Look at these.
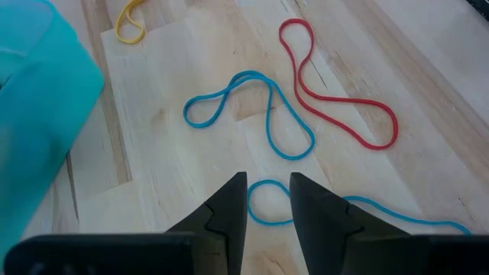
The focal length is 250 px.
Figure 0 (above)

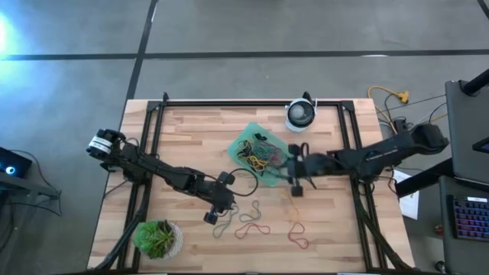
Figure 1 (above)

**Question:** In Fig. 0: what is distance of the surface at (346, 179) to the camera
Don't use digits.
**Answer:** seventeen centimetres

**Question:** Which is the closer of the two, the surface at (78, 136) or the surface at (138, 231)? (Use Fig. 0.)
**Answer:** the surface at (138, 231)

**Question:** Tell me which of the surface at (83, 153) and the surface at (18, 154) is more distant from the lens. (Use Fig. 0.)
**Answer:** the surface at (83, 153)

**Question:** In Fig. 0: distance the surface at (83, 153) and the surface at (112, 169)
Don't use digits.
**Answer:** three centimetres

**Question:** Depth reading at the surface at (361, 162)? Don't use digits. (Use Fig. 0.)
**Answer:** seventeen centimetres

